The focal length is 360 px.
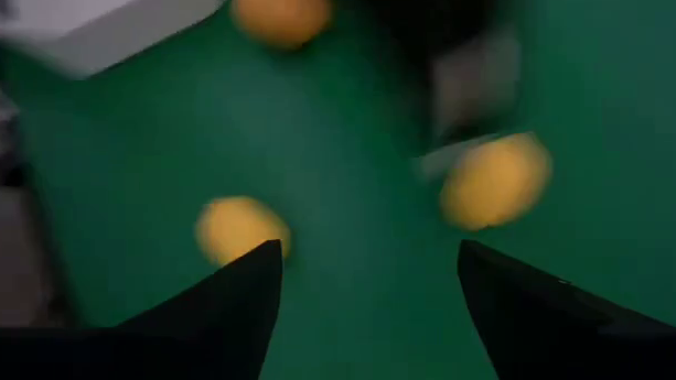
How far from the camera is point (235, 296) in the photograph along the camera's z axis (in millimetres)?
69

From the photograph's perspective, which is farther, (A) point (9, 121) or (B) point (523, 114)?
(A) point (9, 121)

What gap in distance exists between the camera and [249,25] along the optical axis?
1.018ft

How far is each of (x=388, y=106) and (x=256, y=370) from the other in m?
0.26

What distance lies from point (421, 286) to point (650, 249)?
16.1 cm

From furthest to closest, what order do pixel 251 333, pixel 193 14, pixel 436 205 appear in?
pixel 193 14 → pixel 436 205 → pixel 251 333

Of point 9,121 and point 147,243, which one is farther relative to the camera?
point 9,121

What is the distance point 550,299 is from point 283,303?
0.24m

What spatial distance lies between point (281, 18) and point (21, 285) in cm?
34.8

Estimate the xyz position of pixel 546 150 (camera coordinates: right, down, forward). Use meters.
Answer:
(0.162, -0.031, 0.277)

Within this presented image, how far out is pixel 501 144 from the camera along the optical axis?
24.2cm

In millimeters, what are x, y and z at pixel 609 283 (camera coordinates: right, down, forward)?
(190, 66, 248)

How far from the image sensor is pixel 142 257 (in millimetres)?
317

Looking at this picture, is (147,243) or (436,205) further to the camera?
(147,243)

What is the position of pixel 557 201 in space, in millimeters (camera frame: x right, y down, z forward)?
(165, 8, 267)

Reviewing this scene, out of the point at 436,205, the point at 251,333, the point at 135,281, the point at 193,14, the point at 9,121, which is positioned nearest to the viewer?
the point at 251,333

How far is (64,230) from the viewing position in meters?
0.34

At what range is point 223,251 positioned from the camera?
0.26 metres

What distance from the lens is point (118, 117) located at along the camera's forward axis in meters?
0.36

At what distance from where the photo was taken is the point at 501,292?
0.271 ft

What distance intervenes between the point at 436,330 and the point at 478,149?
13.6 centimetres

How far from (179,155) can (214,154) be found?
36 mm

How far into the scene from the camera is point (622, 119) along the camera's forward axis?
272 mm
